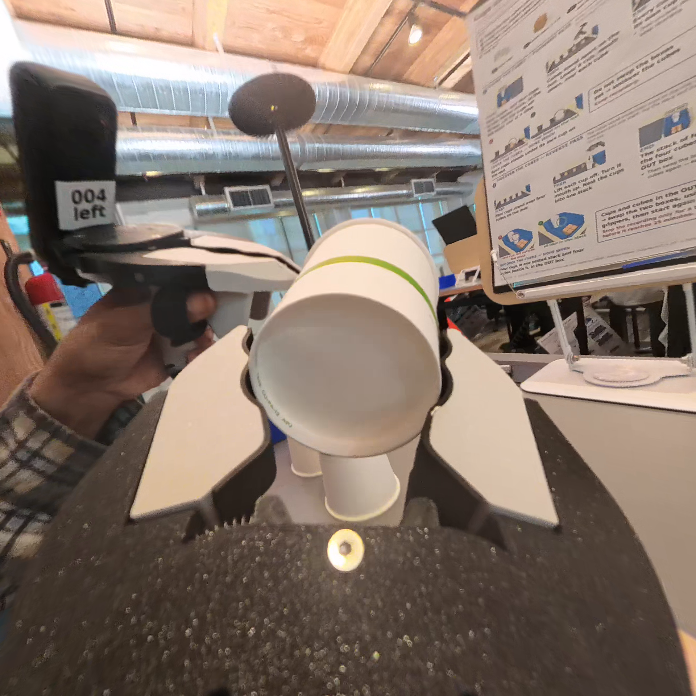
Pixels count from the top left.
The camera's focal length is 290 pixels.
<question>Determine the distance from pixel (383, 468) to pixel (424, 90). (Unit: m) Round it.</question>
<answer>Roughly 4.42 m.</answer>
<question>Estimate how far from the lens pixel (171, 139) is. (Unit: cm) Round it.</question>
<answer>That's 279 cm.</answer>
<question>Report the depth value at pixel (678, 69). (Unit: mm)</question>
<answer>The depth is 312 mm.</answer>
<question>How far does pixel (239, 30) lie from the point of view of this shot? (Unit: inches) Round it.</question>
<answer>Maybe 97 in.</answer>
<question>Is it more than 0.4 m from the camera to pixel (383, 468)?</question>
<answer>no</answer>
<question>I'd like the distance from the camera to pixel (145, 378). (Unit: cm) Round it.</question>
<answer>Pixel (145, 378) sits about 22 cm away.</answer>
